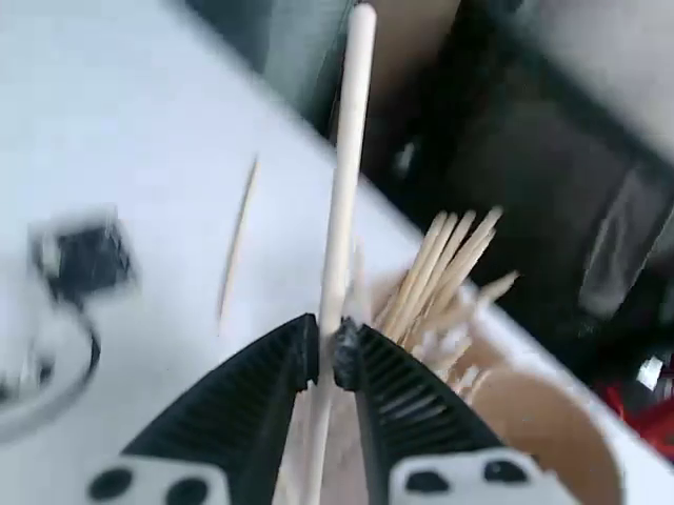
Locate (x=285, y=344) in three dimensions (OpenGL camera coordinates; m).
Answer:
(-0.016, -0.024, -0.123)

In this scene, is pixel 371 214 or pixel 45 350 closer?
pixel 45 350

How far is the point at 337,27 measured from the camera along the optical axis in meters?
1.229

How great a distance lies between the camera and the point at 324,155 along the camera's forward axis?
0.546 meters

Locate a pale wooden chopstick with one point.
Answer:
(349, 158)

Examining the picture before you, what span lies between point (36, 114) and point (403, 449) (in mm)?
485

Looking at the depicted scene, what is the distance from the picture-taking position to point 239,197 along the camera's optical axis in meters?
0.464

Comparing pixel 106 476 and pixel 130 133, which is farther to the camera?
pixel 130 133

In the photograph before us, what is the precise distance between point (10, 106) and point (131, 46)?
155mm

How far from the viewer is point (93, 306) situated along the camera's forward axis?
354 millimetres

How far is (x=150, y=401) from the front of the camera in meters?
0.328

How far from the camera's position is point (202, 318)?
14.91 inches

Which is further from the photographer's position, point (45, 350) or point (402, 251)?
point (402, 251)

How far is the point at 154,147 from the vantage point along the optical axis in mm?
463

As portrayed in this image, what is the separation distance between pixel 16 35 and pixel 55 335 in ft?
1.135

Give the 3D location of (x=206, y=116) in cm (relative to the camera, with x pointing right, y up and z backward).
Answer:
(-15.1, 14.7, -51.3)

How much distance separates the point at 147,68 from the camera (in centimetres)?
52.2

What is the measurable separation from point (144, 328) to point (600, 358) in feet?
2.213
